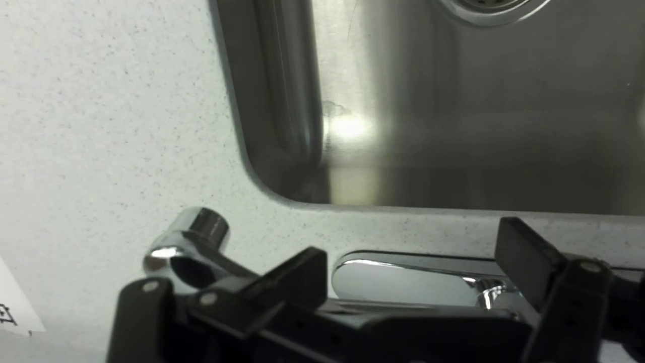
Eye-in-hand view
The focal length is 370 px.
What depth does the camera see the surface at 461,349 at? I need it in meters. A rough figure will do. 0.08m, roughly.
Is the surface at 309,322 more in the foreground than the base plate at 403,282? yes
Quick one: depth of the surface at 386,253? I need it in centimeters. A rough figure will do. I'd say 28cm.
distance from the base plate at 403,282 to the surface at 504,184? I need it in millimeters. Best guess: 157mm.
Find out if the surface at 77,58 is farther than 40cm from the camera no
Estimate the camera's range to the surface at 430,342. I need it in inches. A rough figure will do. Looks like 3in.
